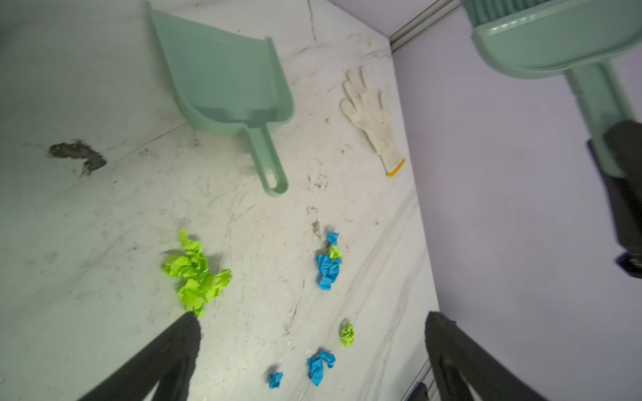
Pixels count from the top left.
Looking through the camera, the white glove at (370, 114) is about 459 millimetres away.
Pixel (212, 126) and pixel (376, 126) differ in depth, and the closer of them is pixel (212, 126).
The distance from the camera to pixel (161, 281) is 205 millimetres.
